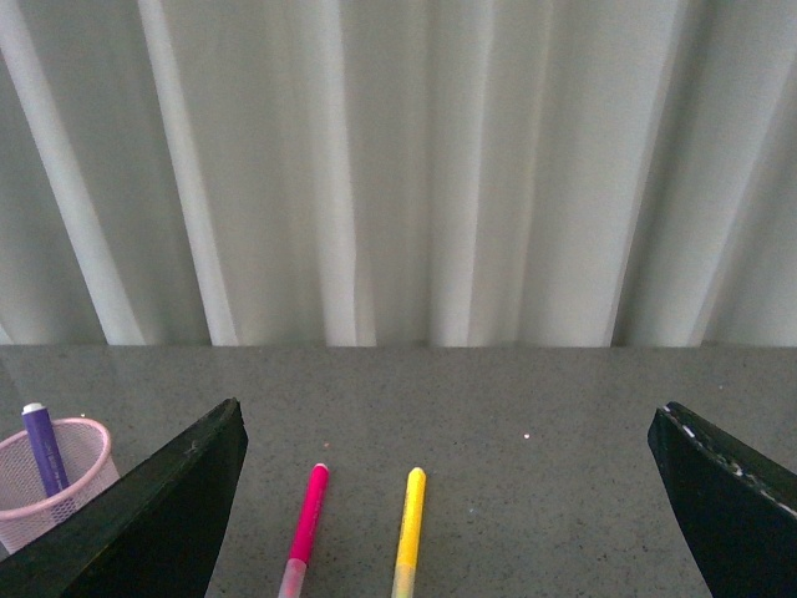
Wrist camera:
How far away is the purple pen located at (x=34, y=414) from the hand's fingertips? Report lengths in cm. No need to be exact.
38
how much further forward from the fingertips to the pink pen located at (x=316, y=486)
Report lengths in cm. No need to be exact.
22
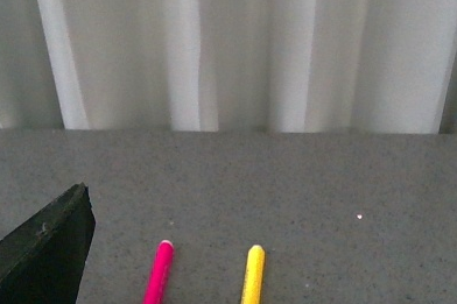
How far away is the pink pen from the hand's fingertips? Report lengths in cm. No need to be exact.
37
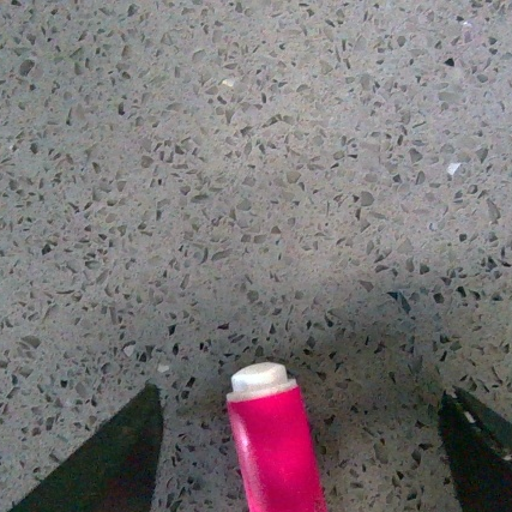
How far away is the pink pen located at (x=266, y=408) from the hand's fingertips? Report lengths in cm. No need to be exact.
1
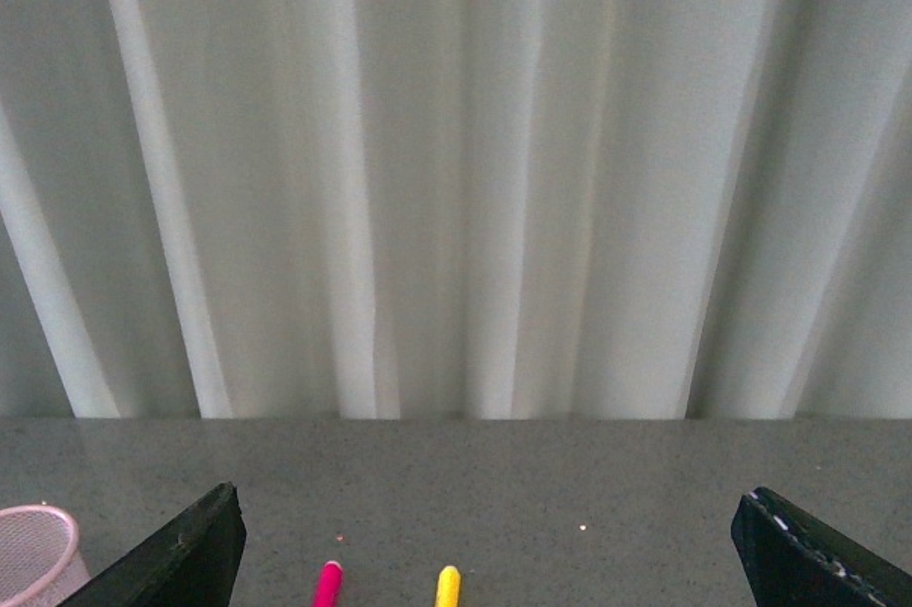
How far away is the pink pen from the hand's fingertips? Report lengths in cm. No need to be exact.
37
